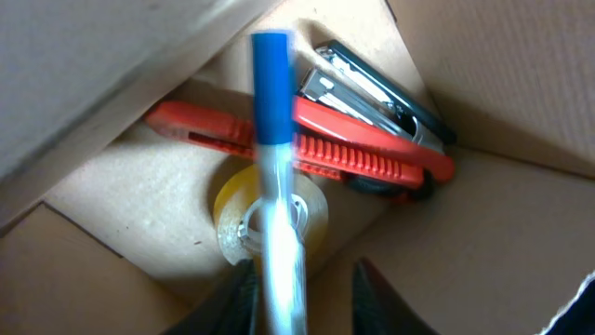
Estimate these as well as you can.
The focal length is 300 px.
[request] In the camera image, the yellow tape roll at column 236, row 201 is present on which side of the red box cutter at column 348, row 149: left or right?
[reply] Left
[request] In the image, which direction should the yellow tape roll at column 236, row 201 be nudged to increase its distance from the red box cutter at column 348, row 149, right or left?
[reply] Left
